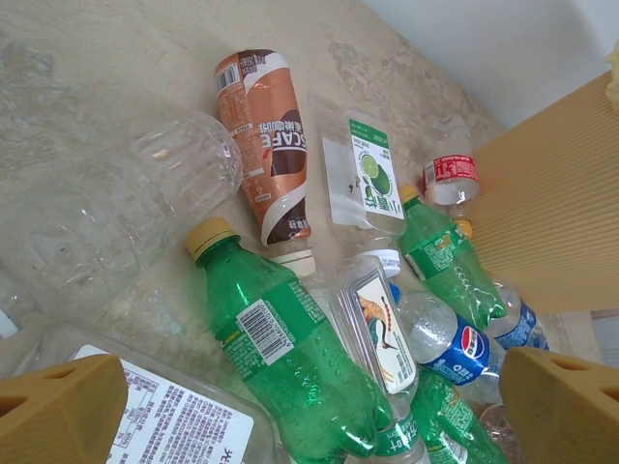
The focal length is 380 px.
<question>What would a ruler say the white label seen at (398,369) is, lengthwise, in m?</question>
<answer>Roughly 0.073 metres.</answer>
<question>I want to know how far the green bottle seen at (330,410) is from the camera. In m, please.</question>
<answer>Roughly 0.195 metres.</answer>
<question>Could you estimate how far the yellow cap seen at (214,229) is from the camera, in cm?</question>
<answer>Roughly 23.3 centimetres.</answer>
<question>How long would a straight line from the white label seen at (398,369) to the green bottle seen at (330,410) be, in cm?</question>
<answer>Roughly 7.3 centimetres.</answer>
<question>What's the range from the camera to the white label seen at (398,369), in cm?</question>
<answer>Roughly 24.9 centimetres.</answer>
